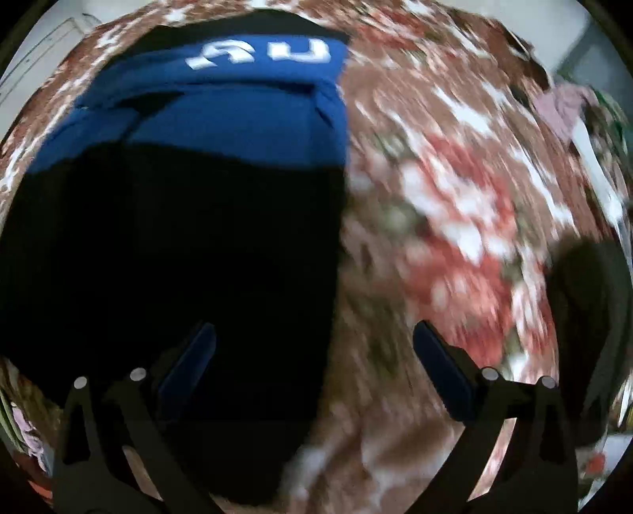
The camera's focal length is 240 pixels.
Camera distance of the surface at (192, 105) in centimetres? Just the number. 22.0
For the surface at (377, 85) and the surface at (233, 165), which is farther from the camera? surface at (377, 85)
Tell me how far into the scene the surface at (512, 237) sits, measured from the camera. [centimetres] Just the number. 23.2
At what distance from the camera does the surface at (263, 170) appear in centimetres? Just the number. 19.6
